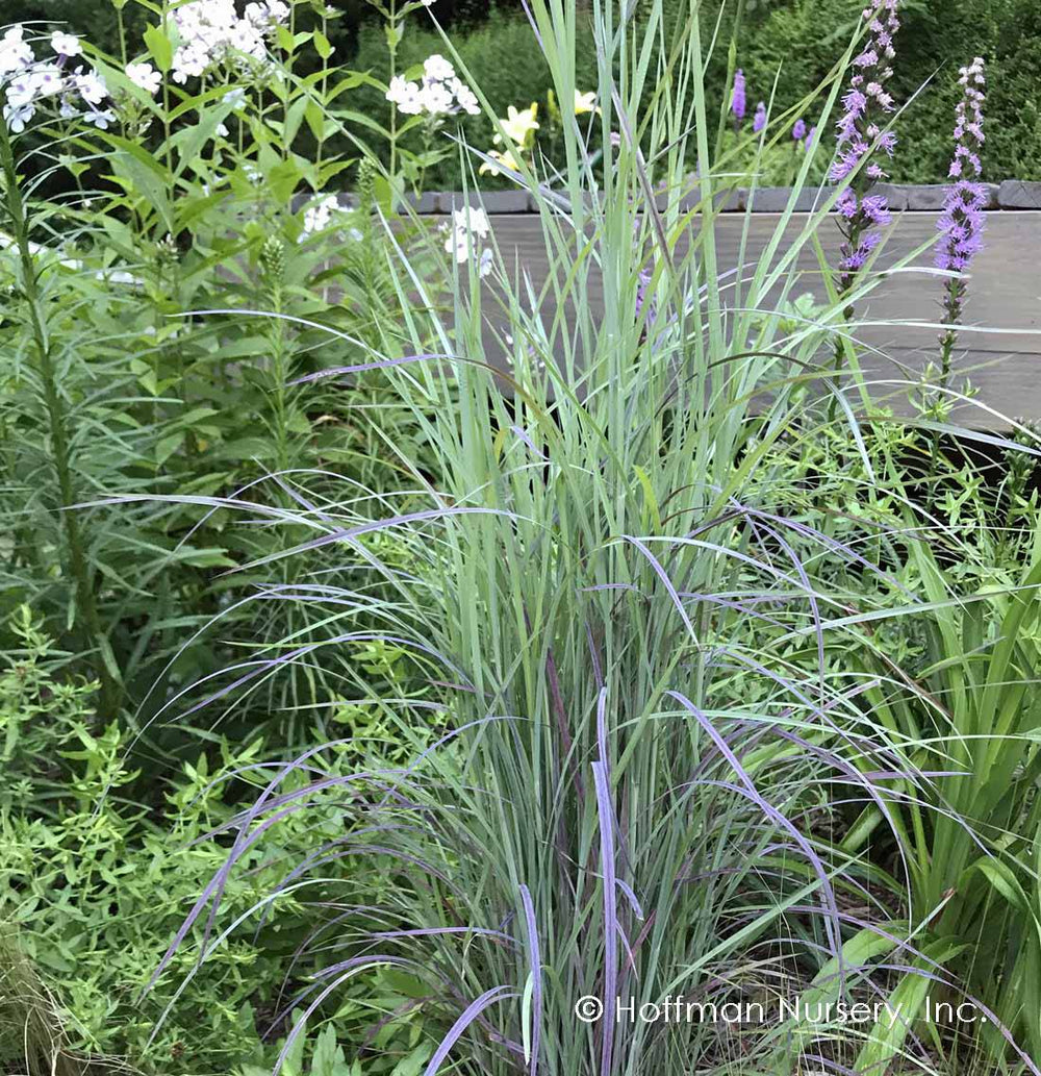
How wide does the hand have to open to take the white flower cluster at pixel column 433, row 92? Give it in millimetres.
105 millimetres

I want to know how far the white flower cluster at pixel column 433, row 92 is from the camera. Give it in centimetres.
206.9 centimetres

